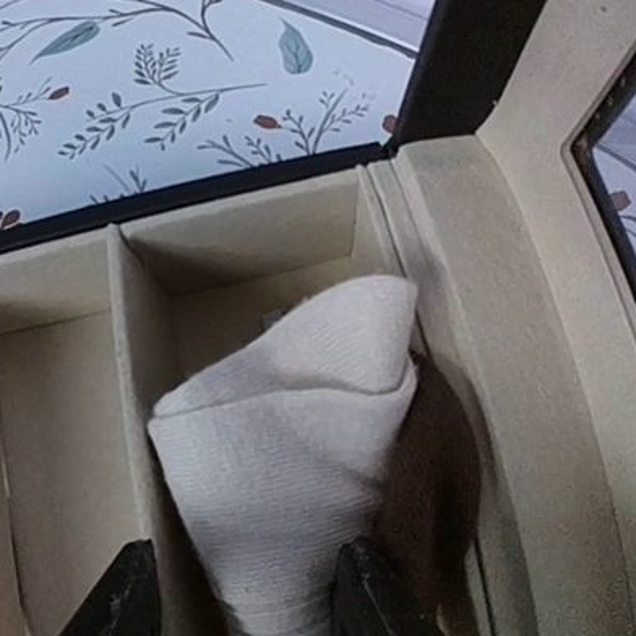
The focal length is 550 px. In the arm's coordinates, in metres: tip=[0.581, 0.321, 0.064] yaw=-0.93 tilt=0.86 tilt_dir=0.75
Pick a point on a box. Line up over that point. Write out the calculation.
Box: at (253, 227)
Going straight down, the gripper lands at: (246, 563)
Gap right in the picture ≈ 0.003 m
Gap up in the picture ≈ 0.075 m
Picture right, in the arm's axes = (cos(yaw), sin(yaw)) = (cos(-0.93), sin(-0.93)) = (0.598, -0.802)
Picture up, in the arm's axes = (-sin(yaw), cos(yaw)) = (0.802, 0.598)
Move = gap right * picture right + gap up * picture up = 0.003 * (0.598, -0.802) + 0.075 * (0.802, 0.598) = (0.062, 0.042) m
Goal = tip + move = (0.581, 0.321) + (0.062, 0.042) = (0.643, 0.363) m
Distance to move = sqrt(0.062^2 + 0.042^2) = 0.075 m
Lined up before the move (within 0.02 m)? 0.075 >= 0.02, so no
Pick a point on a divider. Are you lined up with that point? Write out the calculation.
Divider: at (137, 382)
Going straight down, the gripper lands at: (246, 563)
Gap right in the picture ≈ -0.022 m
Gap up in the picture ≈ 0.037 m
Picture right, in the arm's axes = (cos(yaw), sin(yaw)) = (cos(-0.93), sin(-0.93)) = (0.598, -0.802)
Picture up, in the arm's axes = (-sin(yaw), cos(yaw)) = (0.802, 0.598)
Move = gap right * picture right + gap up * picture up = -0.022 * (0.598, -0.802) + 0.037 * (0.802, 0.598) = (0.017, 0.040) m
Goal = tip + move = (0.581, 0.321) + (0.017, 0.040) = (0.598, 0.361) m
Distance to move = sqrt(0.017^2 + 0.040^2) = 0.043 m
Lined up (within 0.02 m)? 0.043 >= 0.02, so no
